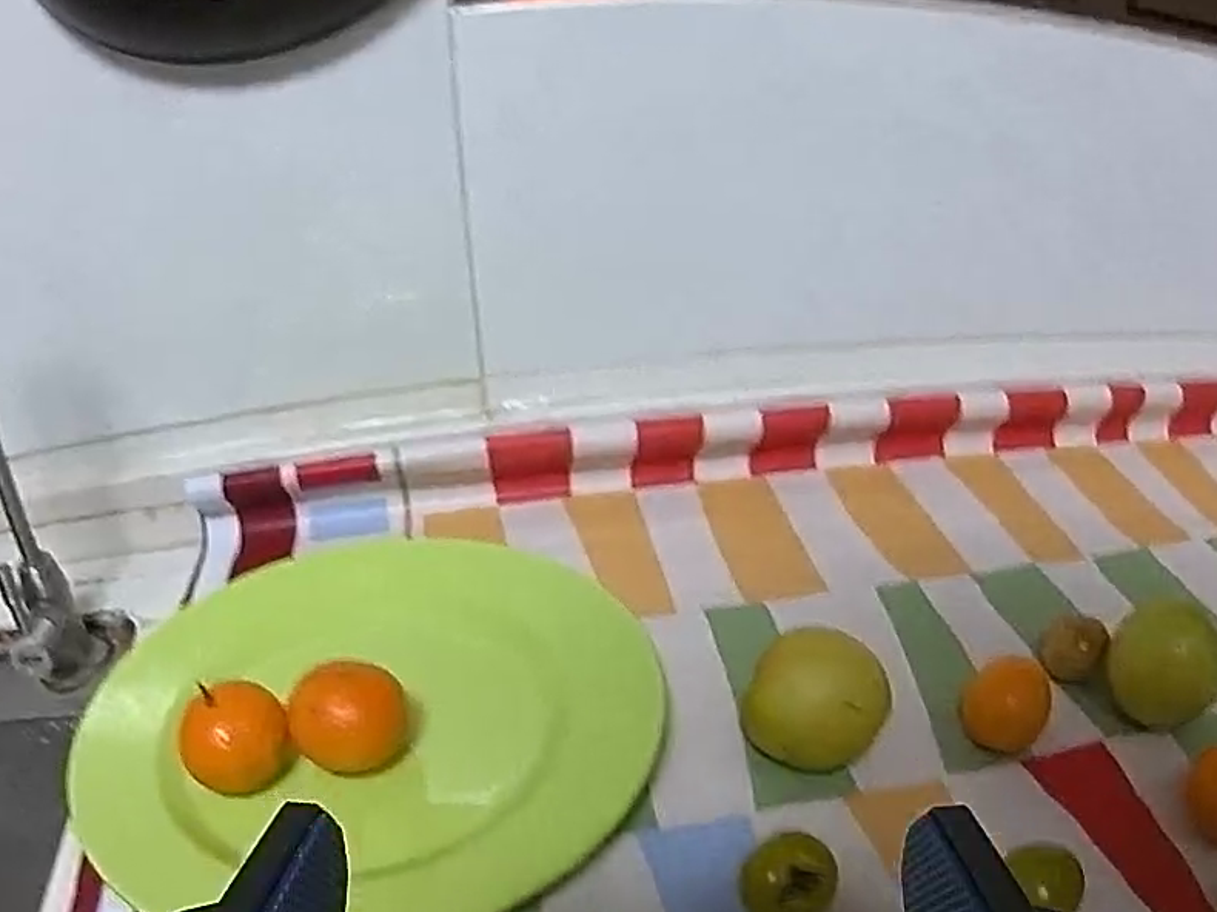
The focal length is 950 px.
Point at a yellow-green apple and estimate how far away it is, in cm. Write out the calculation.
Pixel: (817, 698)
Endpoints: (775, 764), (855, 638)
Span in pixels = sqrt((855 - 775)^2 + (764 - 638)^2) = 149 px
True span: about 4.9 cm
Distance = focal length * true span / span in pixels = 950 * 4.9 / 149 = 31.2 cm
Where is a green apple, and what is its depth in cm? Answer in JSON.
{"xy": [1163, 663], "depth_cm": 30.3}
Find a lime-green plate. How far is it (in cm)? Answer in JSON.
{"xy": [513, 667], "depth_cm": 36.1}
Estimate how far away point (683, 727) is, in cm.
34.0
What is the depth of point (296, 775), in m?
0.32
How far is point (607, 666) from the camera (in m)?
0.35
